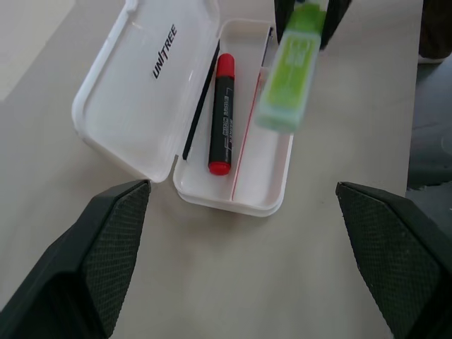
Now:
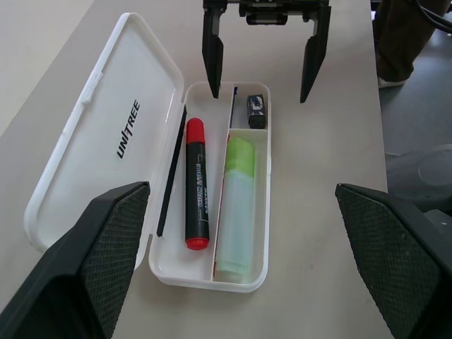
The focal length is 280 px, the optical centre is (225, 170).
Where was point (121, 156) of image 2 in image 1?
[156, 76]
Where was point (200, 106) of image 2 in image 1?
[233, 44]
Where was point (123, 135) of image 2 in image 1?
[159, 57]
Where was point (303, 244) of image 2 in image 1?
[319, 181]
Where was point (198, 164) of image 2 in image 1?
[226, 97]
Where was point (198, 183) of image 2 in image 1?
[225, 114]
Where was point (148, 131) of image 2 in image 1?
[182, 57]
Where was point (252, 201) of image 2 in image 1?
[275, 137]
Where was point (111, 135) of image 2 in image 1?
[149, 53]
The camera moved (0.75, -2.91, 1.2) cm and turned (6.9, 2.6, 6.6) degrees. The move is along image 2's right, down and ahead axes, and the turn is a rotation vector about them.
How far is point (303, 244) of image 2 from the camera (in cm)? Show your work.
In image 1: (319, 181)
Lens distortion: small
With the camera's turn undone = (319, 181) rotated by (-6.9, -2.6, -6.6) degrees = (308, 204)
Disparity in y = 204 - 244 = -40 px
Pixels from centre = 204 - 170 = 34 px
Depth = (focal length * move down - pixels from centre * move ahead) / disparity = (280 * (-2.91) - 34 * 1.2) / (-40) = (-814.8 - 40.8) / (-40) = -855.6 / (-40) = 21.4 cm
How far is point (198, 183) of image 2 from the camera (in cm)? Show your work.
In image 1: (225, 114)
Lens distortion: small
With the camera's turn undone = (225, 114) rotated by (-6.9, -2.6, -6.6) degrees = (208, 149)
Disparity in y = 149 - 183 = -34 px
Pixels from centre = 149 - 170 = -21 px
Depth = (focal length * move down - pixels from centre * move ahead) / disparity = (280 * (-2.91) - (-21) * 1.2) / (-34) = (-814.8 - (-25.2)) / (-34) = -789.6 / (-34) = 23.2 cm
